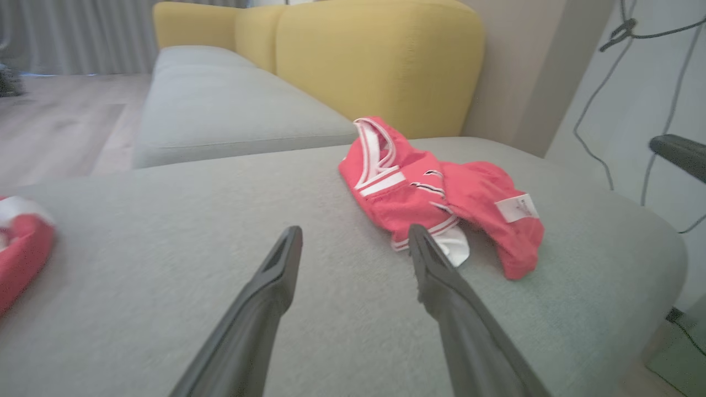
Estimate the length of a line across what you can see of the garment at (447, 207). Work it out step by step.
Actual size ~ 26.0 cm
Endpoints: (339, 164), (539, 245)
Size in pixels = sqrt((539 - 339)**2 + (245 - 164)**2) = 216 px
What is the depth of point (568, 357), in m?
0.23
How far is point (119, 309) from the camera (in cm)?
18.9
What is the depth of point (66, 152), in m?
1.17
